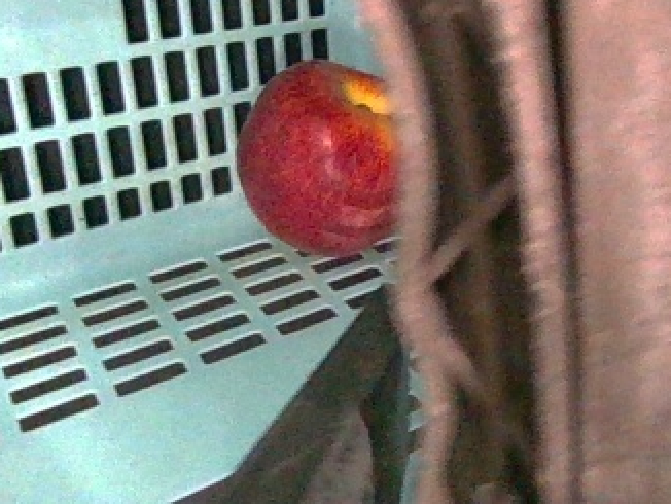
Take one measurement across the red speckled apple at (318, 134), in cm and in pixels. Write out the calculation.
Actual size ≈ 8.3 cm
Edges: (318, 60), (318, 256)
Size in the image = 256 - 60 = 196 px
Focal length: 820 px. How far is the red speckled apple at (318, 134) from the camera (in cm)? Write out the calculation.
Depth = focal length × actual size / size in the image = 820 × 8.3 / 196 = 34.7 cm
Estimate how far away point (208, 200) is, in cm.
36.9
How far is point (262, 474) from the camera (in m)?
0.07
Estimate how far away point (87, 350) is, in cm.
30.4
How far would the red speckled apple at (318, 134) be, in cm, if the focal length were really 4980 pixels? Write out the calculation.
Depth = focal length × actual size / size in the image = 4980 × 8.3 / 196 = 210.9 cm
